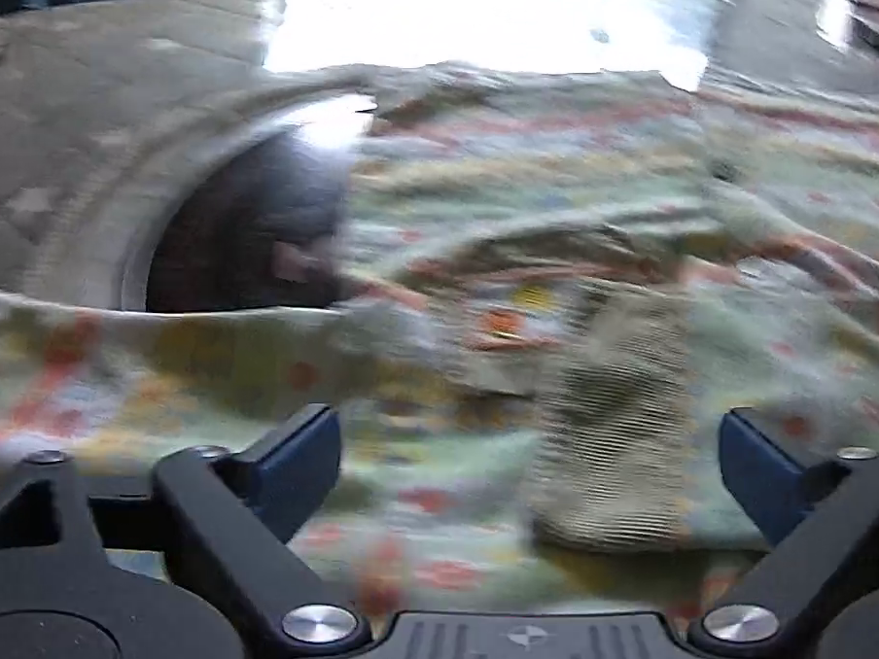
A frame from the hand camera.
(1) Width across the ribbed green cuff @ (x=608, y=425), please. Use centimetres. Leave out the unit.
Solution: 4.4
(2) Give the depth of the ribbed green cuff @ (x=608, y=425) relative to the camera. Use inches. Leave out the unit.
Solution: 7.7
